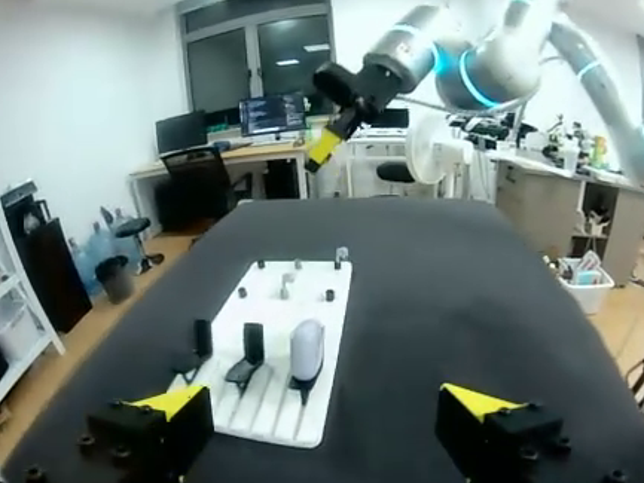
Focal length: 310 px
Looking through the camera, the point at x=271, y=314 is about 37 centimetres away.
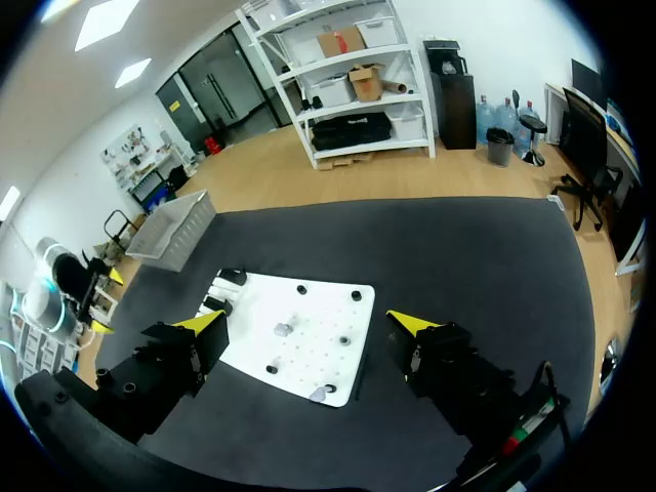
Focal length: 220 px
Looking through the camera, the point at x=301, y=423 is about 19 centimetres away.
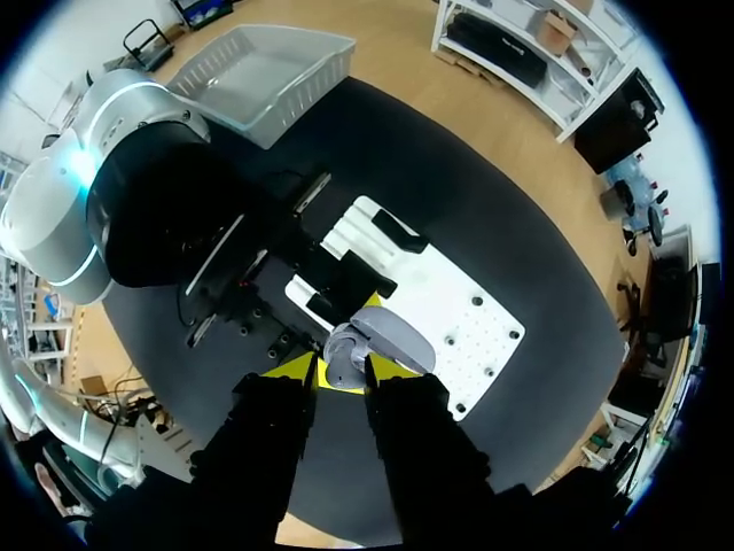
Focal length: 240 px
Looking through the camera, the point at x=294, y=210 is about 13 centimetres away.
